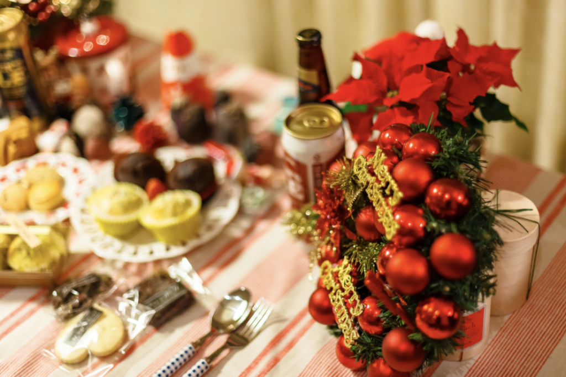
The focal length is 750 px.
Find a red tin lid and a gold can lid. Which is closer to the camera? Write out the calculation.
Red tin lid: at (92, 38), depth ≈ 99.3 cm
Gold can lid: at (313, 121), depth ≈ 74.4 cm
Comparison: 74.4 < 99.3
Answer: gold can lid
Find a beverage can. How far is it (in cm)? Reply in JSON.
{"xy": [310, 148], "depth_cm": 72.8}
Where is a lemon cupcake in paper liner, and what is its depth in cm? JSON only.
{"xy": [173, 216], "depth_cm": 79.4}
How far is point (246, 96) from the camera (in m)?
1.04
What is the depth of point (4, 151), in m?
0.92
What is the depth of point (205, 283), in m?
0.78
